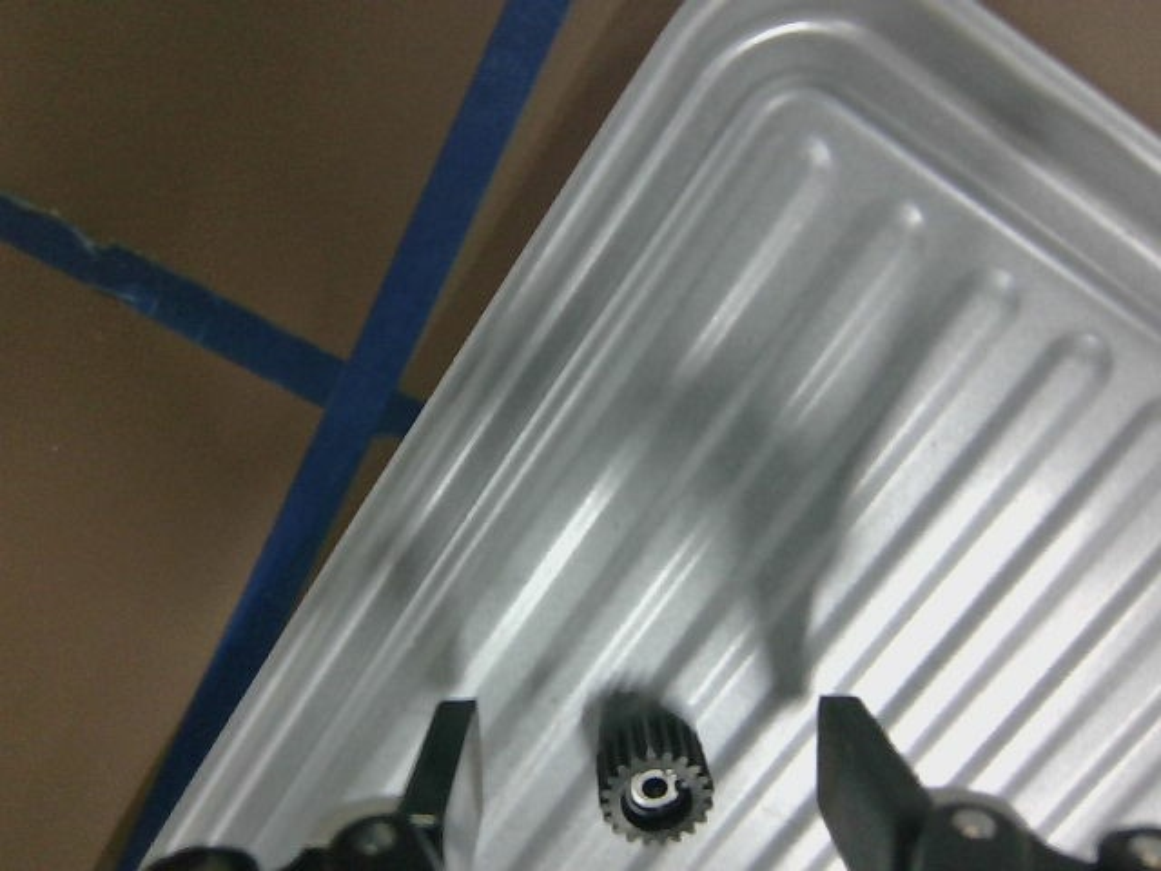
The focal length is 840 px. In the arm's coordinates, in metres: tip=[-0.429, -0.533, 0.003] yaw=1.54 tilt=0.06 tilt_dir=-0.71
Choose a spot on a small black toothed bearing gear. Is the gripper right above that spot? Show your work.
Small black toothed bearing gear: at (655, 784)
Where the gripper would land: (646, 739)
Offset right in the image: about 0.001 m
Offset up in the image: about -0.008 m
Image right, in the arm's axes = (cos(yaw), sin(yaw)) = (cos(1.54), sin(1.54)) = (0.031, 1.000)
Image up, in the arm's axes = (-sin(yaw), cos(yaw)) = (-1.000, 0.031)
Move = offset right * image right + offset up * image up = 0.001 * (0.031, 1.000) + (-0.008) * (-1.000, 0.031) = (0.008, 0.001) m
Target = tip + move = (-0.429, -0.533) + (0.008, 0.001) = (-0.421, -0.532) m
Length of the move = sqrt(0.008^2 + 0.001^2) = 0.008 m
Lined up (within 0.02 m)? 0.008 < 0.02, so yes
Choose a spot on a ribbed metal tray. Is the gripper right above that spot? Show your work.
Ribbed metal tray: at (791, 427)
Where the gripper would land: (646, 739)
Offset right in the image: about 0.026 m
Offset up in the image: about 0.059 m
Image right, in the arm's axes = (cos(yaw), sin(yaw)) = (cos(1.54), sin(1.54)) = (0.031, 1.000)
Image up, in the arm's axes = (-sin(yaw), cos(yaw)) = (-1.000, 0.031)
Move = offset right * image right + offset up * image up = 0.026 * (0.031, 1.000) + 0.059 * (-1.000, 0.031) = (-0.058, 0.028) m
Target = tip + move = (-0.429, -0.533) + (-0.058, 0.028) = (-0.487, -0.505) m
Length of the move = sqrt((-0.058)^2 + 0.028^2) = 0.064 m
Lined up (within 0.02 m)? 0.064 >= 0.02, so no
